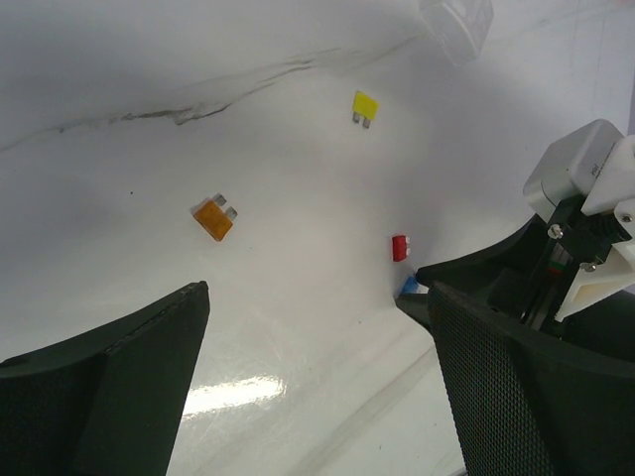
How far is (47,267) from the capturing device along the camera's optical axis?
0.528 feet

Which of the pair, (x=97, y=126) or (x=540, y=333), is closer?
(x=540, y=333)

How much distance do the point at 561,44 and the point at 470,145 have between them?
9.02 inches

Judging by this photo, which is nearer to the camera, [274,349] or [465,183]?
[274,349]

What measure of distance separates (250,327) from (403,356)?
0.145m

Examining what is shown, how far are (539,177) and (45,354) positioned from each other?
17.4 cm

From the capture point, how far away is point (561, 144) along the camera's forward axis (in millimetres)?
166

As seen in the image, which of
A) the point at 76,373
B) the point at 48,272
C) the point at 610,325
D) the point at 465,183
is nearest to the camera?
the point at 76,373

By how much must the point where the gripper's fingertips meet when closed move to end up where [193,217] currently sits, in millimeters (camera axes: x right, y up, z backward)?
(-56, 29, -47)

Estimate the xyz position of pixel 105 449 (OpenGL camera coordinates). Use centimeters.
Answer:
(-4.8, -4.7, -8.6)

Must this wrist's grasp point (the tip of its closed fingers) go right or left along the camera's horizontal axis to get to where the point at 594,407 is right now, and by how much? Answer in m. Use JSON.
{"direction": "right", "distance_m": 0.045}

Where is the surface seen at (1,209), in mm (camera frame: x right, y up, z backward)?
(-124, 12, -151)

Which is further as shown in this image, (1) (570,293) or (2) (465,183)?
(2) (465,183)

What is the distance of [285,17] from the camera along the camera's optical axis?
220 millimetres

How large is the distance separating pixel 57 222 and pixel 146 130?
5.6 centimetres

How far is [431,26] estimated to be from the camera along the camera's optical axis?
0.980 ft

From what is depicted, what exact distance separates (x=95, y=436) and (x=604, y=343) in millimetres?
210

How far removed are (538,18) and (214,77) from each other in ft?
1.271

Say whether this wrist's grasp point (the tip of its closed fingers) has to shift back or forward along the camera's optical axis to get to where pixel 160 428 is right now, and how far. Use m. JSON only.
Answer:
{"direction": "back", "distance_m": 0.038}

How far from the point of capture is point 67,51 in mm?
159

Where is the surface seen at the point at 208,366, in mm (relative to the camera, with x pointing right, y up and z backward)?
(-58, -68, -208)

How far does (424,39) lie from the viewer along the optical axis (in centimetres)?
29.5

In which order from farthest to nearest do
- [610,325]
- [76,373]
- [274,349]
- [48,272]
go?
[274,349], [610,325], [48,272], [76,373]

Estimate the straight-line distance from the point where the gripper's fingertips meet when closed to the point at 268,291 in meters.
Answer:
0.082

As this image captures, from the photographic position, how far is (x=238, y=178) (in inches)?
8.30

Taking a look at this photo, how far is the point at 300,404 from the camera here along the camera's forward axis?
24.9 centimetres

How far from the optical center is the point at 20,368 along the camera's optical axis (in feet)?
0.230
